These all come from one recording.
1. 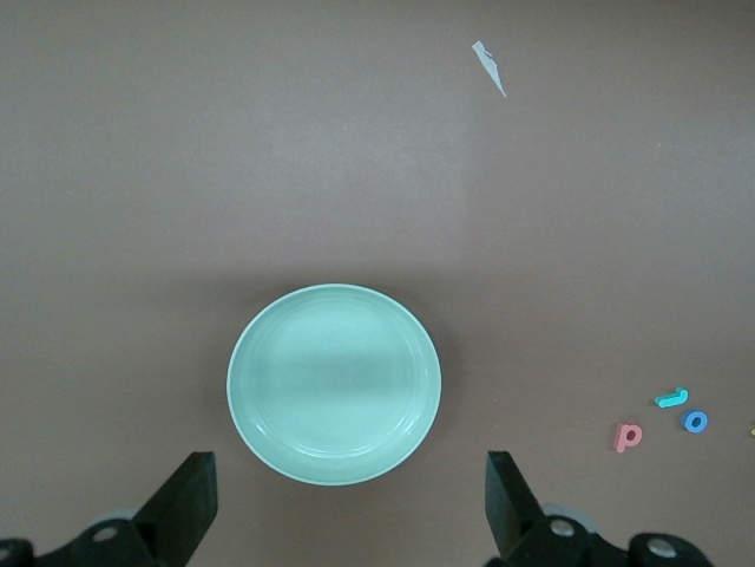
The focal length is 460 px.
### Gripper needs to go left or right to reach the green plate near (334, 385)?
left

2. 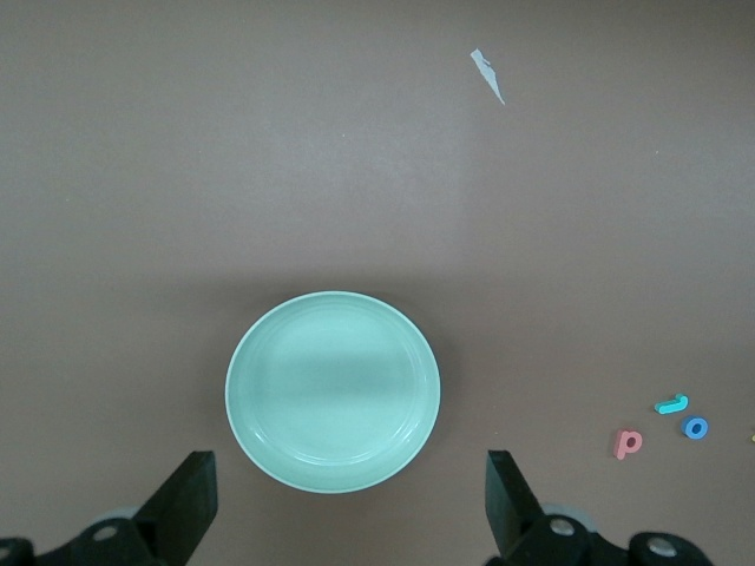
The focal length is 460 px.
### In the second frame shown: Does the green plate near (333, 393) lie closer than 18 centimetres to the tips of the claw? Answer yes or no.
no

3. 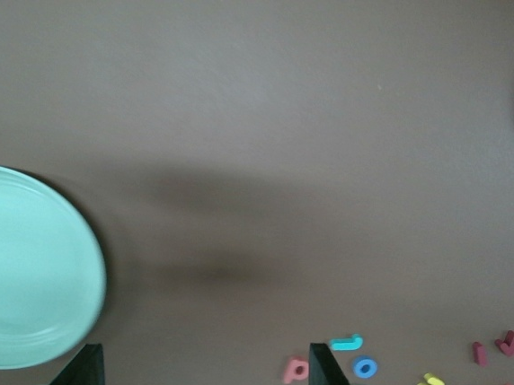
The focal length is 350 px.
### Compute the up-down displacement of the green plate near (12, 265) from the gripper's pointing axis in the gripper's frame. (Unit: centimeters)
up by 0.3 centimetres

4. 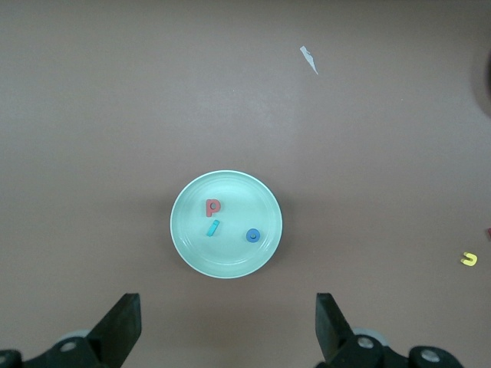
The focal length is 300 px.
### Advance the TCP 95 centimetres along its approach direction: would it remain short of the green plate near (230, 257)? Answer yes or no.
no

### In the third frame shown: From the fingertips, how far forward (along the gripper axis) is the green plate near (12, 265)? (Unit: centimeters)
16.7 centimetres

